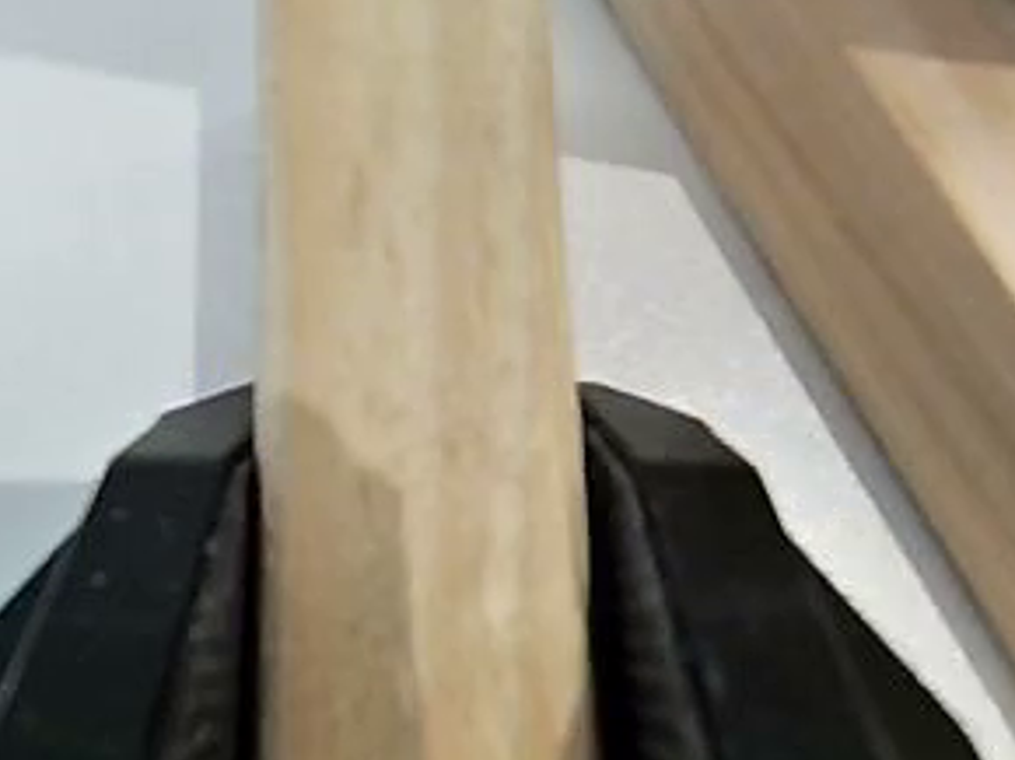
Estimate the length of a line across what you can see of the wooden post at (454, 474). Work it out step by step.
Actual span ≈ 2.2 cm
Opposite edges: (264, 474), (579, 474)
Span in pixels = 579 - 264 = 315 px
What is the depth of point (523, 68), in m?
0.08
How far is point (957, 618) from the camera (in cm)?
9.4
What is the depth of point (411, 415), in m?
0.07
